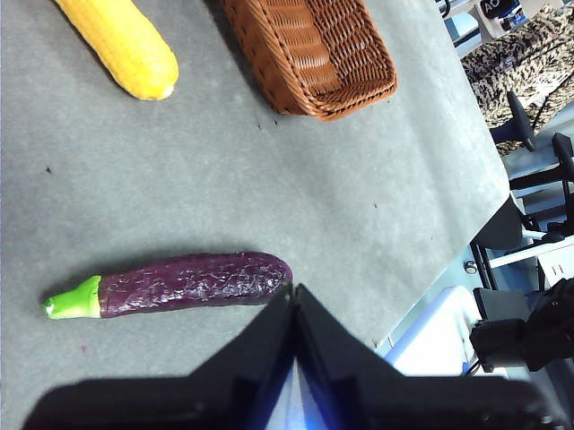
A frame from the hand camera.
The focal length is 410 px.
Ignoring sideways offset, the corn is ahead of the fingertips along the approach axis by 7in.
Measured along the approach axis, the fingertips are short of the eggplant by 4in.
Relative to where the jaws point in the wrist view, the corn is 3in up.
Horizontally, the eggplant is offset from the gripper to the left.
